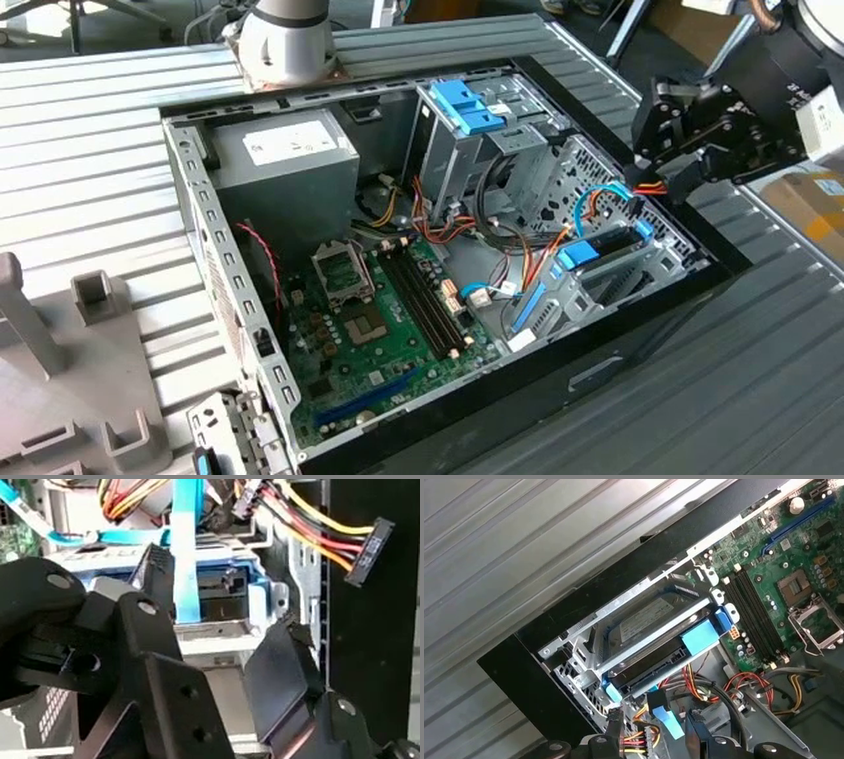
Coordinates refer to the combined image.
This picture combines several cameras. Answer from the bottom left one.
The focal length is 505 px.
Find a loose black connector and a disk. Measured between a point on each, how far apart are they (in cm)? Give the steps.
Loose black connector: pixel (369, 556), depth ≈ 17.9 cm
Disk: pixel (222, 594), depth ≈ 21.9 cm
Difference across the image ≈ 5.0 cm
Depth difference = 21.9 - 17.9 = 4.0 cm
Straight-line distance = √(difference across the image² + depth difference²) = √(5.0² + 4.0²) = 6.4 cm
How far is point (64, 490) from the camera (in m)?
0.34
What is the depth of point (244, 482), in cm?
19.2
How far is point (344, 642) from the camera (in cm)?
20.5
